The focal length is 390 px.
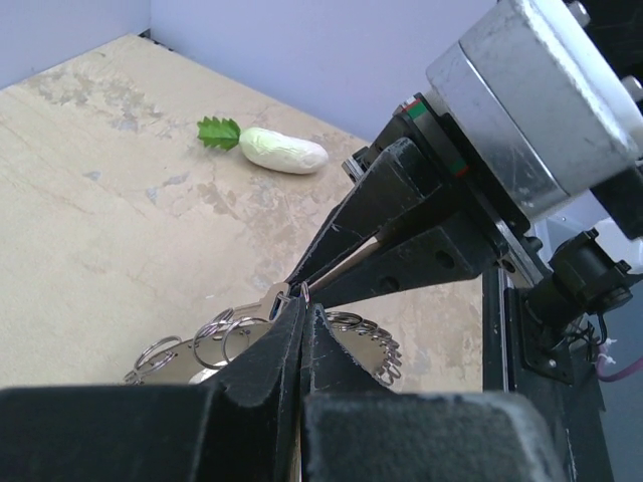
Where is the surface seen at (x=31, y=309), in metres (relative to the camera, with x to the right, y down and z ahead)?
(-0.265, 0.059, 0.346)

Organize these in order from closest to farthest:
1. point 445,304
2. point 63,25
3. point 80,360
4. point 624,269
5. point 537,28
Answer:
1. point 537,28
2. point 80,360
3. point 624,269
4. point 445,304
5. point 63,25

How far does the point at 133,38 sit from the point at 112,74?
133mm

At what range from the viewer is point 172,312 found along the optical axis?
0.387m

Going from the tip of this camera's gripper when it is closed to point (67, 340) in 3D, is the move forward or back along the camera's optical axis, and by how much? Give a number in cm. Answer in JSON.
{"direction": "forward", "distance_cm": 19.1}

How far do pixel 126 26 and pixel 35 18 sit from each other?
0.185 meters

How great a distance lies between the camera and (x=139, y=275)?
0.401 m

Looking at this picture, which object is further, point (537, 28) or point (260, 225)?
point (260, 225)

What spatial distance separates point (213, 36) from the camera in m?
0.720

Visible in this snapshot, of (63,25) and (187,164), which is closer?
(187,164)

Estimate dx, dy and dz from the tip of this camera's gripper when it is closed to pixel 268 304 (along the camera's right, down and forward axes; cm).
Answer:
(-1.9, 0.3, 2.9)

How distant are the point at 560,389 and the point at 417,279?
44.0cm

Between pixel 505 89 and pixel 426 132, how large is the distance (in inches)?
2.05

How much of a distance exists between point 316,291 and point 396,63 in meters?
0.594

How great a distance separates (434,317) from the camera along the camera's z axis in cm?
49.4

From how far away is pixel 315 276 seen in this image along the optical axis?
7.06 inches

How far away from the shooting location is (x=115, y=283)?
386 mm

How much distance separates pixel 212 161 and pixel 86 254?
214 millimetres

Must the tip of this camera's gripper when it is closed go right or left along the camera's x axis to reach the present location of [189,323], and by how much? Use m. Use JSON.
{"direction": "left", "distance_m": 0.128}

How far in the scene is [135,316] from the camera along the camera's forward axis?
37.2 cm

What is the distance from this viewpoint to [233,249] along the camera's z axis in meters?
0.461

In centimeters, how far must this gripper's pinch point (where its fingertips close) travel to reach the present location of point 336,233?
3.7

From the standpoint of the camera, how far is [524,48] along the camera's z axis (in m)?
0.075

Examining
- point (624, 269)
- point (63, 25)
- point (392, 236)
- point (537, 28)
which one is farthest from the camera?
point (63, 25)

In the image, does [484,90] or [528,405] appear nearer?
[528,405]

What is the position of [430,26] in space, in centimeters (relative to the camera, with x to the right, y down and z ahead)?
(16.2, -34.3, 61.1)

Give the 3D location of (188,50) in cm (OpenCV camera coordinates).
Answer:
(-27.0, -37.4, 75.1)
